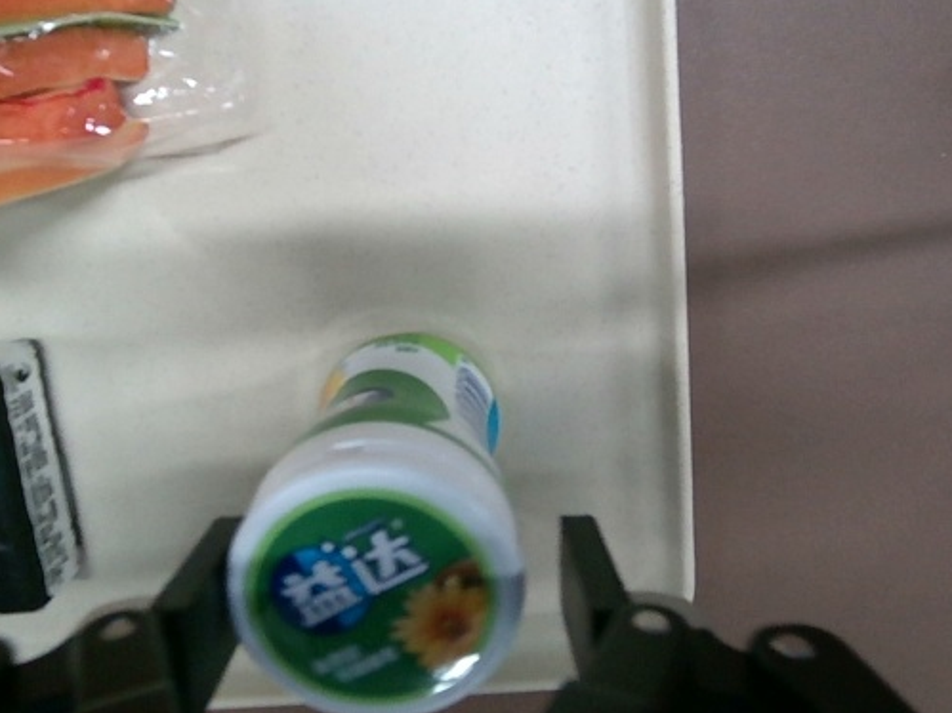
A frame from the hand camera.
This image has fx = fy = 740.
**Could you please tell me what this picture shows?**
A white bottle with a green label on its lid stands between two dark gripper fingers on a pale tray, with a clear package of orange and red items and a dark object with a white label partly in view at the left.

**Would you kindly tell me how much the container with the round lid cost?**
I'm sorry, but I can't tell its price from the photo.

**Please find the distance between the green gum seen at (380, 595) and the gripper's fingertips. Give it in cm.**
2.6 cm

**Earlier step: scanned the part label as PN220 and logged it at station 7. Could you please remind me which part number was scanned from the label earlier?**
The part number scanned earlier was PN220.

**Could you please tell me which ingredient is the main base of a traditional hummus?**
Chickpeas.

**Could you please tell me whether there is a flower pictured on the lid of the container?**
Yes, there is a yellow flower pictured on the lid.

